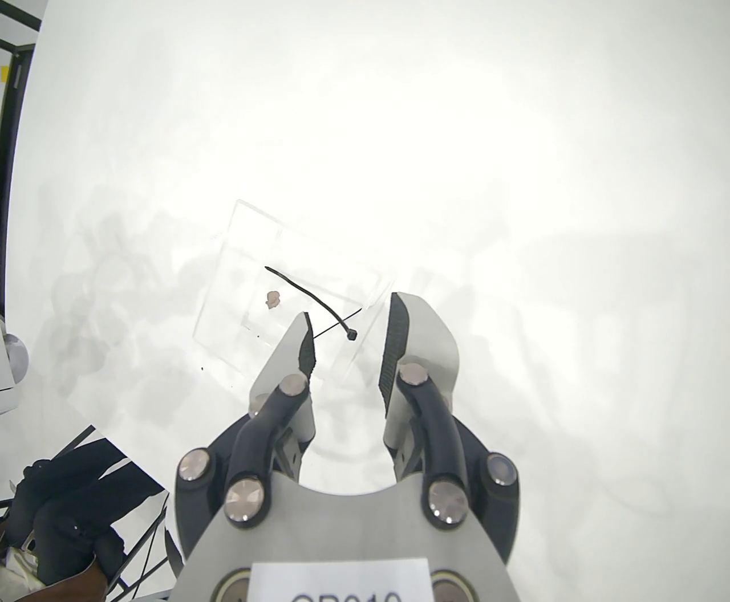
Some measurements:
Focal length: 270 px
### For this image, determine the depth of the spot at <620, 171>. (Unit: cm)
13.2 cm.

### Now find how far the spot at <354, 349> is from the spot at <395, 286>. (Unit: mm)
52 mm.

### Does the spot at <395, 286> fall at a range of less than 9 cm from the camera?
Nope.

